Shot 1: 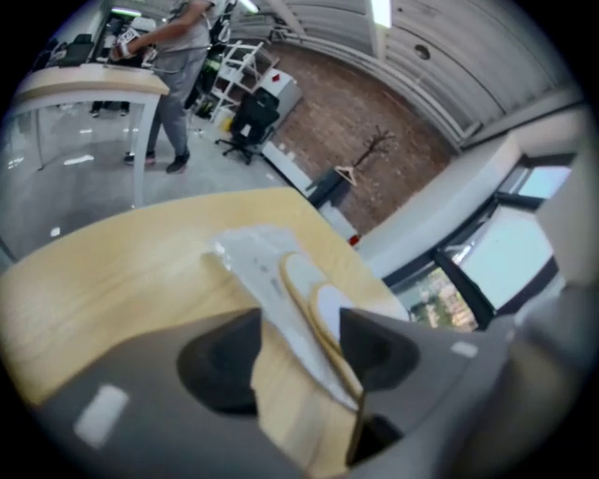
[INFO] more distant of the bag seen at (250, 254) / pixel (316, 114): pixel (316, 114)
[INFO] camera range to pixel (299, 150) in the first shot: 2.36 m
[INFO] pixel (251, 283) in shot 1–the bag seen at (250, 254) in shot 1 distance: 0.04 m
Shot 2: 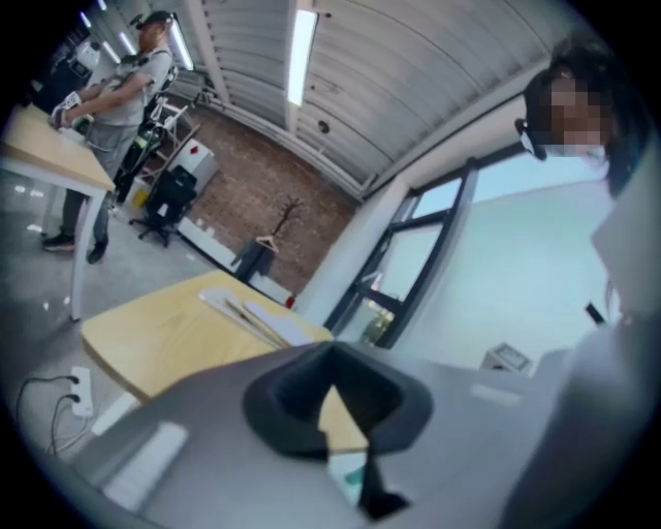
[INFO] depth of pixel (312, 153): 2.33 m
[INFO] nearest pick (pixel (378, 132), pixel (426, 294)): pixel (426, 294)
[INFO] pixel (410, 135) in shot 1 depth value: 1.55 m
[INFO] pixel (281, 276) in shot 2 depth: 2.70 m
